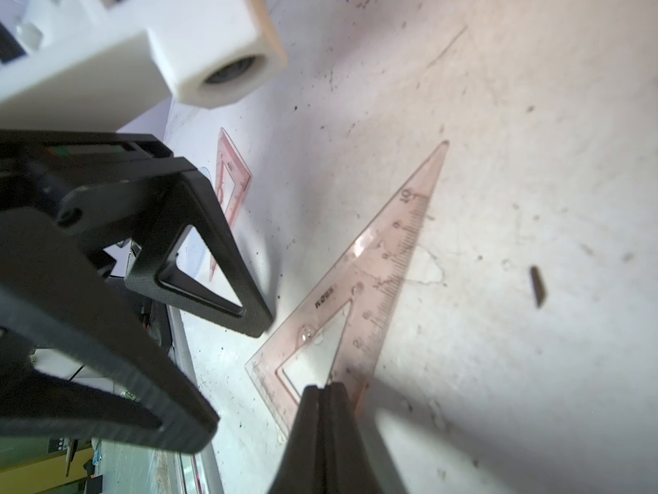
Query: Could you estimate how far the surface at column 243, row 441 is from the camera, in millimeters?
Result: 154
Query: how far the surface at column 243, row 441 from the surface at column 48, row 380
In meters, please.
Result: 0.101
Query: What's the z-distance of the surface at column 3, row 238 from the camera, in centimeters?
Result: 5.9
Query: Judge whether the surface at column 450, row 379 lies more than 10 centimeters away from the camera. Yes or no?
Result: no
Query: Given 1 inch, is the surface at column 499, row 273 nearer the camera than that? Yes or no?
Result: no
